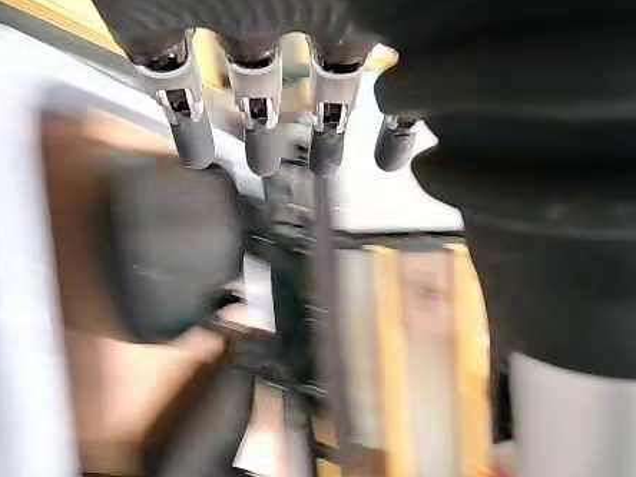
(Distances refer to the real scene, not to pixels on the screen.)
- The spot at pixel x=421, y=164 is how far from the spot at pixel x=40, y=295?
- 22.3 centimeters
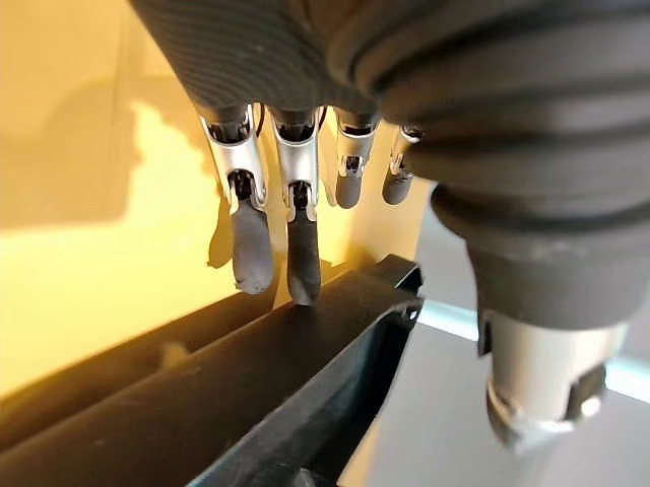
- The spot at pixel x=303, y=234 is how far from the spot at pixel x=532, y=351?
- 8.7 centimeters
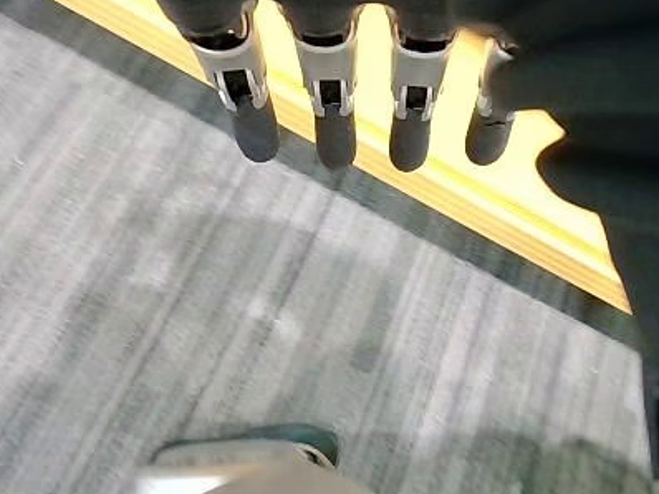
- The spot at pixel x=335, y=111 is how far from the spot at pixel x=446, y=441?
- 46.5 centimeters
